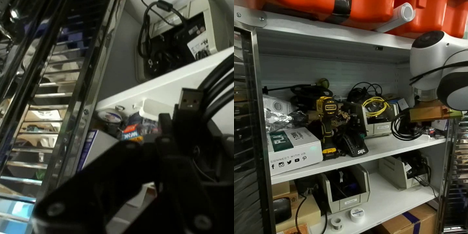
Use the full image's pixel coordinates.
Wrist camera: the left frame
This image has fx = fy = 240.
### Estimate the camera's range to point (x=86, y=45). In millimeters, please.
approximately 523 millimetres

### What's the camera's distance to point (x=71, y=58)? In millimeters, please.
approximately 532 millimetres

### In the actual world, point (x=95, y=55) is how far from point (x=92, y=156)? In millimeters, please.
approximately 206 millimetres

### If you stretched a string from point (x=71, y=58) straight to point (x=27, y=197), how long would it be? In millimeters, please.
approximately 294 millimetres

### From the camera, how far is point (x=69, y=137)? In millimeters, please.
approximately 419 millimetres

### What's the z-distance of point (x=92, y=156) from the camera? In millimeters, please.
approximately 422 millimetres

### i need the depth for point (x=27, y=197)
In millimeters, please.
approximately 388 millimetres

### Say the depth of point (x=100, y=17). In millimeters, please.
approximately 522 millimetres

